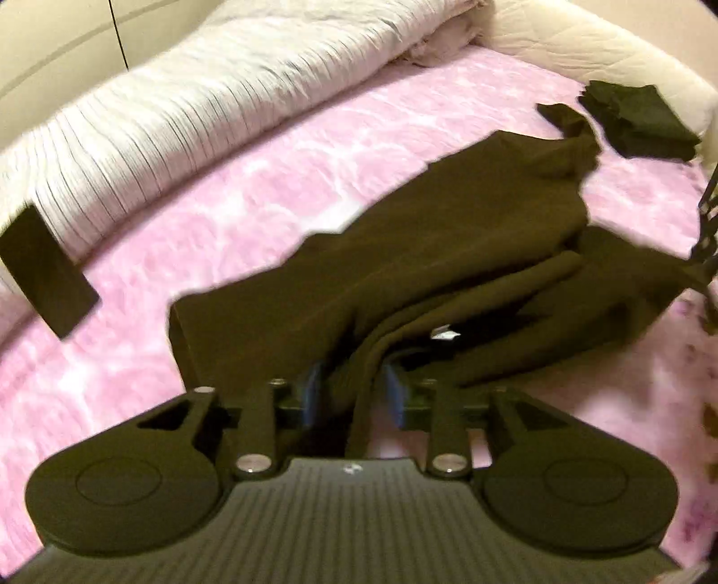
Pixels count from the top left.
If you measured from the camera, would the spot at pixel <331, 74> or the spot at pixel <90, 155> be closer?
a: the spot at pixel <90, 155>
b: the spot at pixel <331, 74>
a
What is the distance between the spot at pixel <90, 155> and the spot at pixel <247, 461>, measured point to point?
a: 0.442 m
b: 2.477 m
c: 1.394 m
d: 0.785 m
a
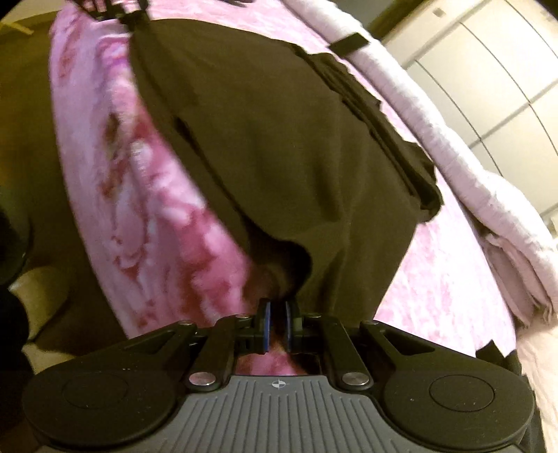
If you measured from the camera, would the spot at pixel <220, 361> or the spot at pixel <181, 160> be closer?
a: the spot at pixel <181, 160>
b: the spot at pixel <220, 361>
b
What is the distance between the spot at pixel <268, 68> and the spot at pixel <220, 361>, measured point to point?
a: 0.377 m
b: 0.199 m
a
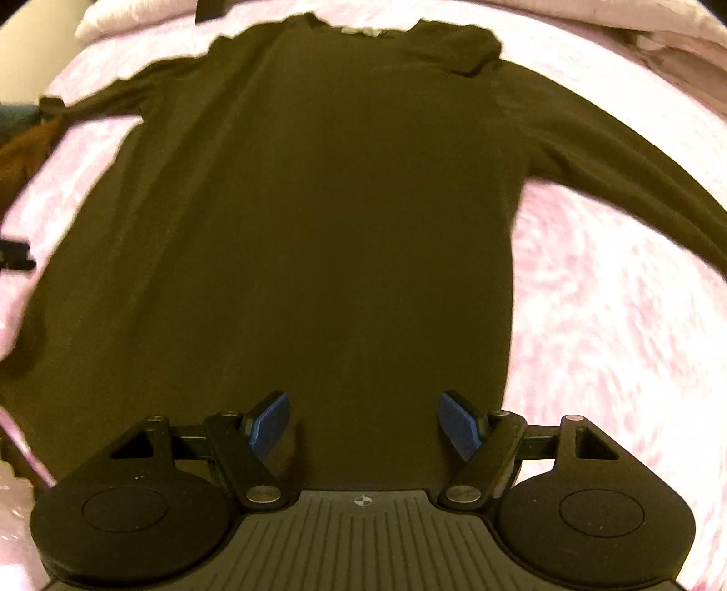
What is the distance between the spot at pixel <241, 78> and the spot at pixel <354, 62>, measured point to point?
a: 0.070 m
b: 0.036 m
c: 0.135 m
c
